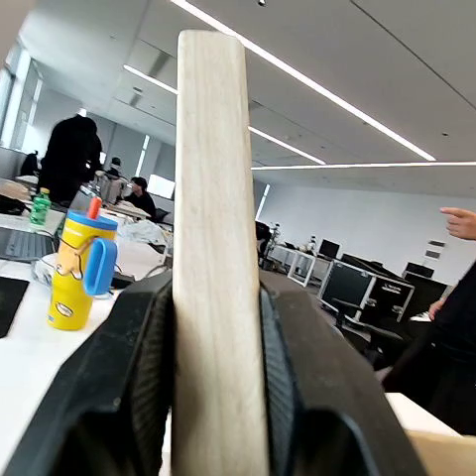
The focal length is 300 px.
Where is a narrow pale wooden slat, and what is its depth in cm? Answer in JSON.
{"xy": [218, 433], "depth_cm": 6.7}
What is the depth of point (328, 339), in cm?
6.1
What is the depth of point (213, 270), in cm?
7.8
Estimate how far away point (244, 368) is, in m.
0.070
